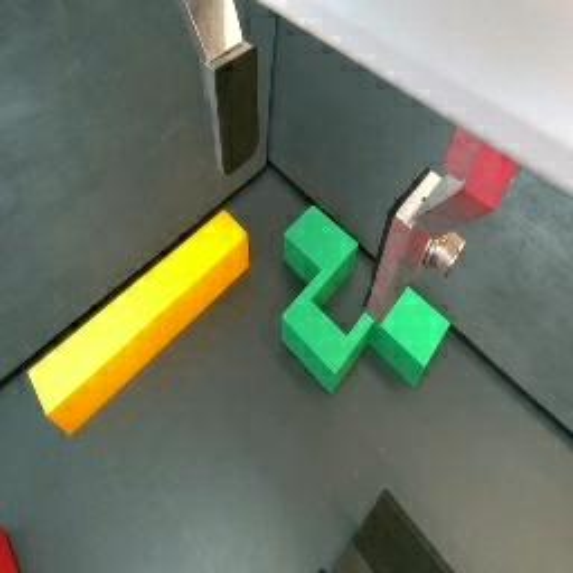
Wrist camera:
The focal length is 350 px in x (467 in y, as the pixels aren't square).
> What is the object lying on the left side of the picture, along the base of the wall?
A long yellow block
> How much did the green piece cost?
Can't tell from the photo
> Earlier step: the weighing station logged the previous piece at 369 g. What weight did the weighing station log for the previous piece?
369 g
> How far away from the viewer does the bar at [146, 321] sit? Answer in cm.
~29.5 centimetres
> From the camera, how far is the green block at [323, 334]? Answer in cm.
~29.7 centimetres
> What distance is the point at [522, 341] from the camera at? Answer in cm.
~29.3 centimetres
> Distance from camera to the point at [540, 529]: does it exceed 15 centimetres? Write 1 for yes and 0 for no.
1
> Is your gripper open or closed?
Open
